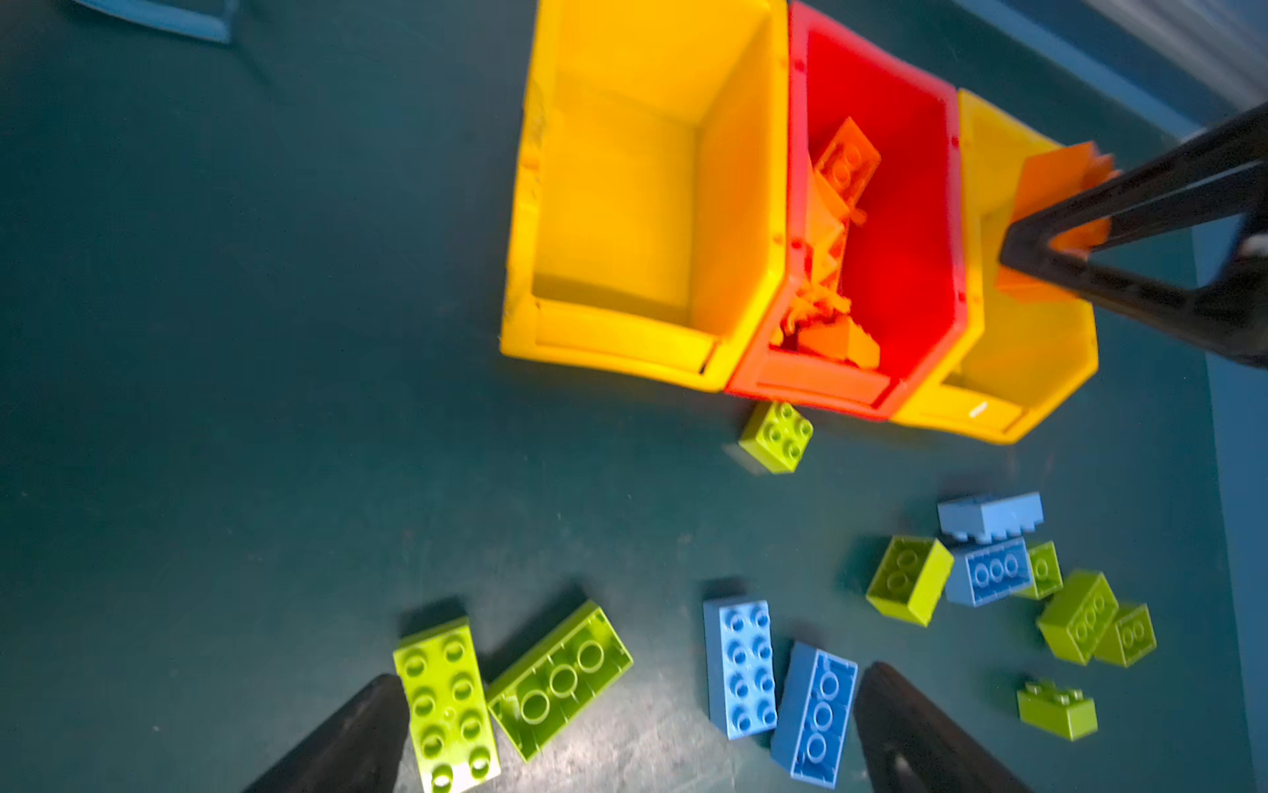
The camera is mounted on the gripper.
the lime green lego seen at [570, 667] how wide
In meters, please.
Best guess: 0.037 m.
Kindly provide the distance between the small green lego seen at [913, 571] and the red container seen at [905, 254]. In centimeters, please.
Best guess: 18.4 cm.
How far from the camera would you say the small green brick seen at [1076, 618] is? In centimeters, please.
Somewhere near 33.9 cm.
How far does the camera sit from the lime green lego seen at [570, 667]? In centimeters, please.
It's about 21.0 cm away.
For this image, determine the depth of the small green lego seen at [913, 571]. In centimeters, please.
Roughly 28.5 cm from the viewpoint.
